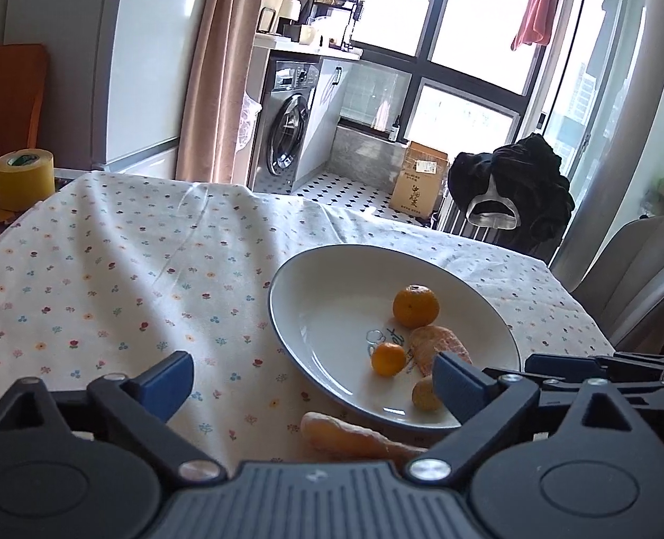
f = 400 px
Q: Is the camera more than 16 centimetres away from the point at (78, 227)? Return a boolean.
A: true
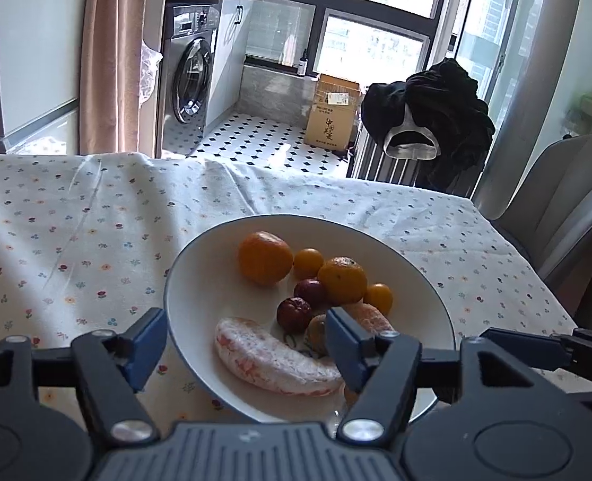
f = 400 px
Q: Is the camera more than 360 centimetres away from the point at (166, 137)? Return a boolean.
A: false
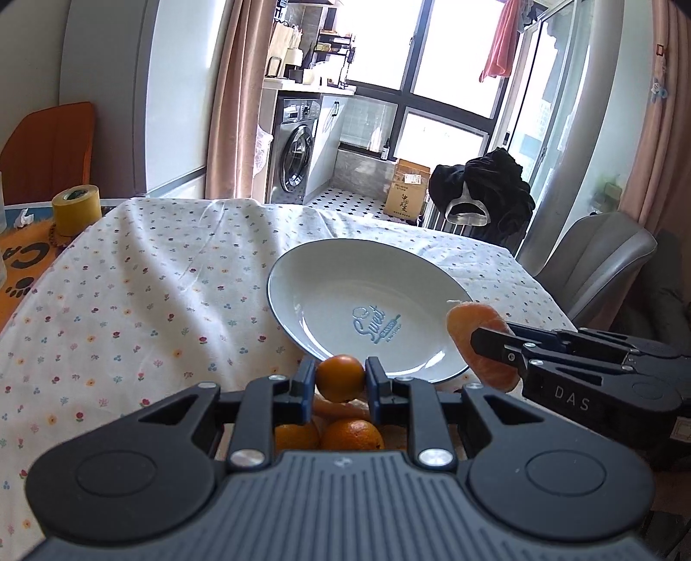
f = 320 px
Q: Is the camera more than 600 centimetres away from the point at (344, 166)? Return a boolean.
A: false
